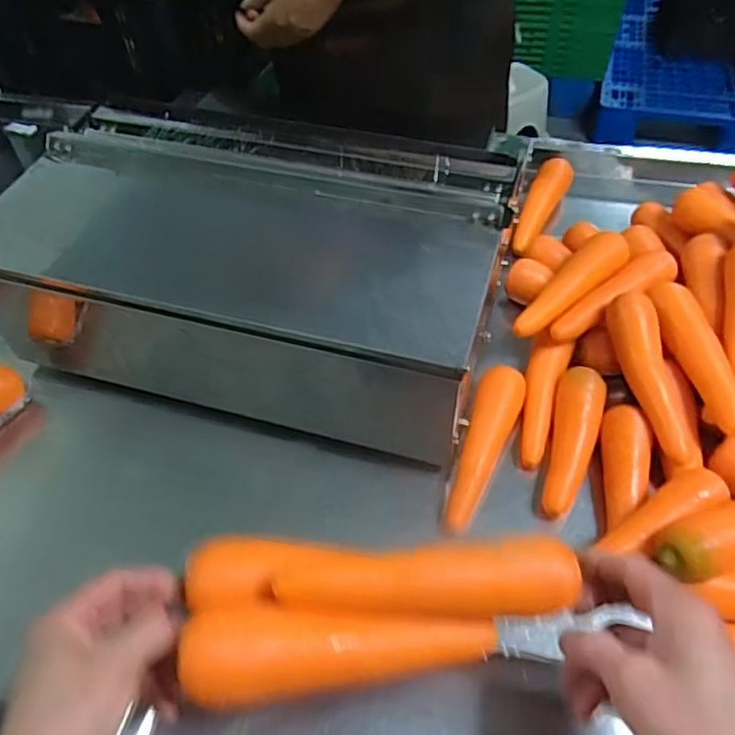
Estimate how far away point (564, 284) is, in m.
0.65
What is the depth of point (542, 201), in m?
0.79
